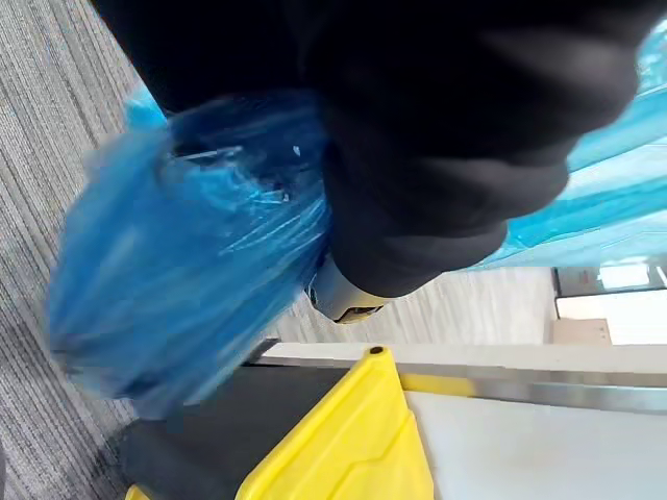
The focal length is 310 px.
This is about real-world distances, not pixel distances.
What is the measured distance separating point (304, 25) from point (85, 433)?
0.664m

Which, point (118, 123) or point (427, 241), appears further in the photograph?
point (118, 123)

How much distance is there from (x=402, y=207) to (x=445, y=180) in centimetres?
1.9

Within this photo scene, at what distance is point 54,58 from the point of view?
516mm

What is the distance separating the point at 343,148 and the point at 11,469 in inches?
25.69

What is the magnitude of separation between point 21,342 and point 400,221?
0.613 m

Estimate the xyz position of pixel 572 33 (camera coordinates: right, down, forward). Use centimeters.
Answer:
(3.6, -3.6, 4.9)

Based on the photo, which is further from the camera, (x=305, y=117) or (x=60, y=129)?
(x=60, y=129)

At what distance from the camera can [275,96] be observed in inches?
3.61

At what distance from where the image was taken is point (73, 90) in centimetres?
53.4

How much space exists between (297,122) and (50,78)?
2.192ft

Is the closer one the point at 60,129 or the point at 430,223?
the point at 430,223

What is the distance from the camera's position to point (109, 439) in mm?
514

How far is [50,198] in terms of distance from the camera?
499 mm

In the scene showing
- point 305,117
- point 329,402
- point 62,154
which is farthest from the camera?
point 62,154

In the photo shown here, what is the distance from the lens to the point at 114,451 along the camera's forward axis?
1.694ft

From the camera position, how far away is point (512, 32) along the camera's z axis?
0.050 m

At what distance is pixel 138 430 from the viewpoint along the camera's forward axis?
20.27 inches

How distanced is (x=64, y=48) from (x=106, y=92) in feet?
0.273

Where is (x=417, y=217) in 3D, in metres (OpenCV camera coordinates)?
(0.022, -0.013, 0.092)

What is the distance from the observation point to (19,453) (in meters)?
0.433

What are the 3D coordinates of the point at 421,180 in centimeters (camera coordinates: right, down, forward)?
(2.0, -2.0, 7.7)

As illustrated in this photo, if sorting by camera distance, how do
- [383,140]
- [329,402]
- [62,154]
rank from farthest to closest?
[62,154] → [329,402] → [383,140]
